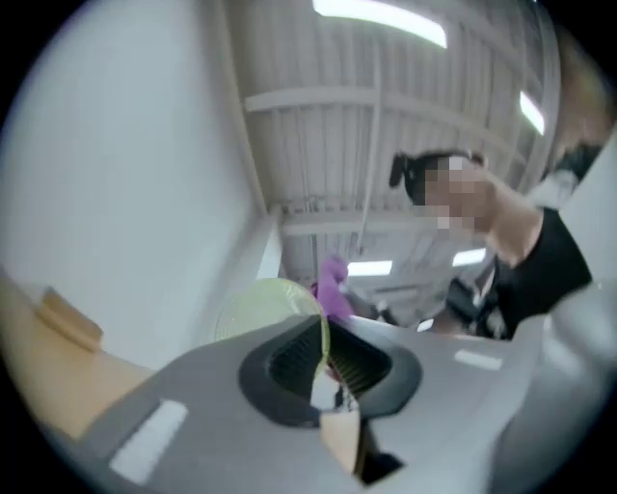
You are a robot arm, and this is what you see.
the surface at column 381, row 219 depth value - 1.95 m
shallower of the surface at column 297, row 149 and the surface at column 418, row 228 - the surface at column 297, row 149
the surface at column 380, row 290 distance to camera - 3.53 m
Euclidean the surface at column 194, row 318–the surface at column 418, row 228 - 2.82 m
the surface at column 400, row 215 depth estimate - 2.01 m
viewer distance to the surface at column 318, row 239 - 2.53 m
the surface at column 194, row 318 depth (from camera) - 0.67 m
